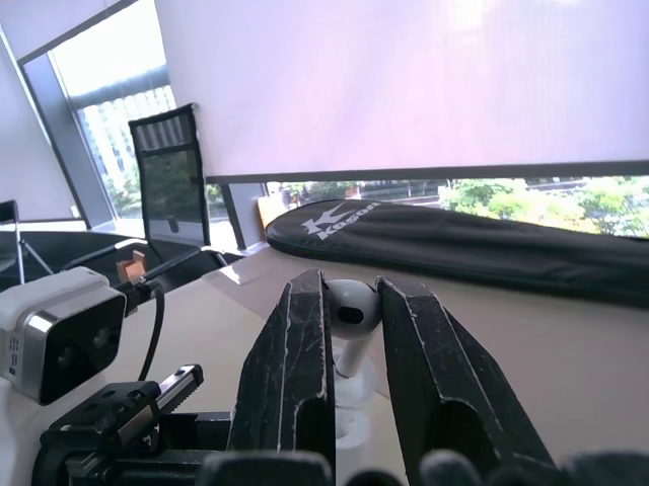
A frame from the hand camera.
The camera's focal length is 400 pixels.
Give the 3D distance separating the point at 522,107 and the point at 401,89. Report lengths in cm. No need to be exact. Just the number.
26
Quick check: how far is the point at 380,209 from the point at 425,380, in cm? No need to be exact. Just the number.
63
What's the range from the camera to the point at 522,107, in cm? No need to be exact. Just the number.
71
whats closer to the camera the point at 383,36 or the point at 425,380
point at 425,380
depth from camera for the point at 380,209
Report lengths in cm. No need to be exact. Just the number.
68
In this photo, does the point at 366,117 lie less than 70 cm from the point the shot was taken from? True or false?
false
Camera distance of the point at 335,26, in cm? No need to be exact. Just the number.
88
